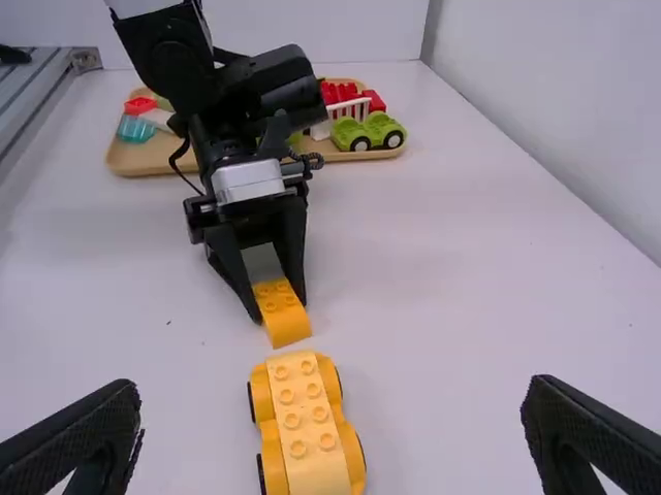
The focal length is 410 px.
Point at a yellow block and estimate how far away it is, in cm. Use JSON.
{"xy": [283, 311], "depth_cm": 31.4}
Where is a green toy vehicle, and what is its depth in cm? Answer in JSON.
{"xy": [379, 131], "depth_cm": 53.6}
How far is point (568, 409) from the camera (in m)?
0.077
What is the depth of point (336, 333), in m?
0.325
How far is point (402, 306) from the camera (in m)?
0.348
